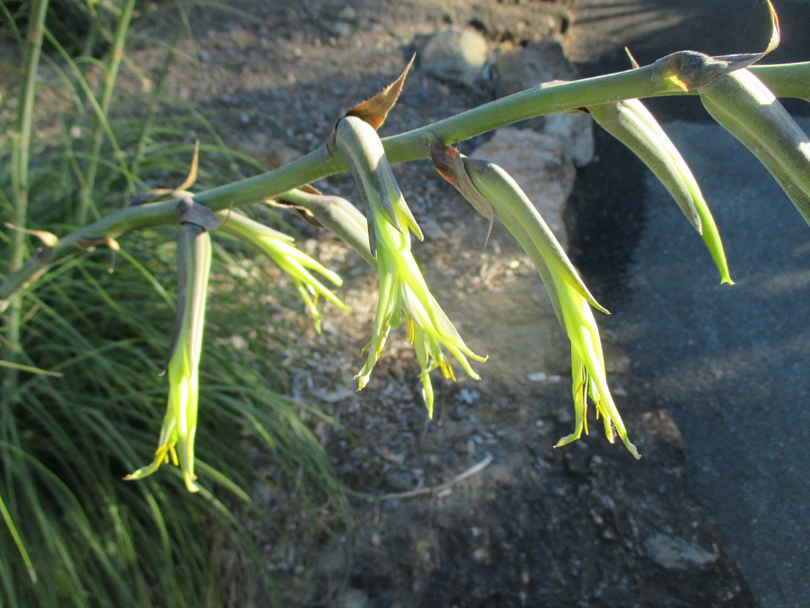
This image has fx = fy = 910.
Operator: How far does the camera sit from the dry stick on ground @ <428, 488>? Reply in plain English.
Robot: Around 4.5 feet.
Operator: How big is the dry stick on ground @ <428, 488> along its longest side? Reply in plain English.
Robot: Around 0.7 feet long.
